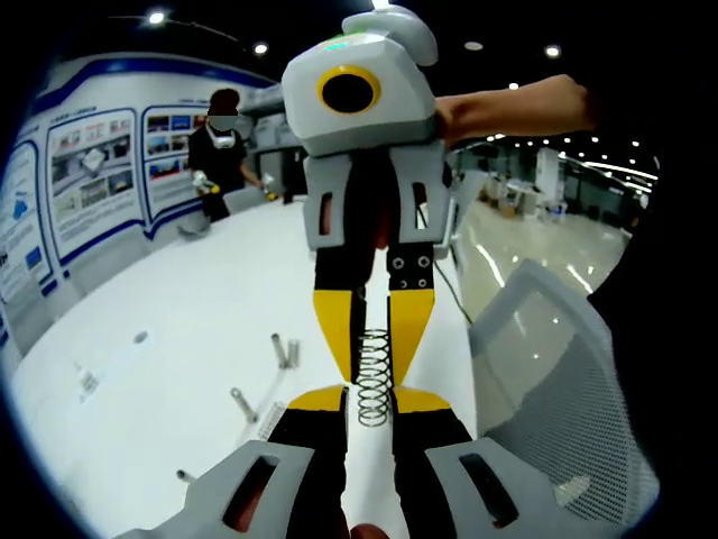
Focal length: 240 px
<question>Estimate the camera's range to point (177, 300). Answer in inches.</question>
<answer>That's 17.3 in.</answer>
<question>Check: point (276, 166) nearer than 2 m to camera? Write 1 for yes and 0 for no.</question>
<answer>0</answer>
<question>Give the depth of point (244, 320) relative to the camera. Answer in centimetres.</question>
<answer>39.6 cm, roughly.</answer>
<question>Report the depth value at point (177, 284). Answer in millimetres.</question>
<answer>Maybe 509 mm.</answer>
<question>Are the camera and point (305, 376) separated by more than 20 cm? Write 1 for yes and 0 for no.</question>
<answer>1</answer>
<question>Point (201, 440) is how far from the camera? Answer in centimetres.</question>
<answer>Roughly 18.1 cm.</answer>
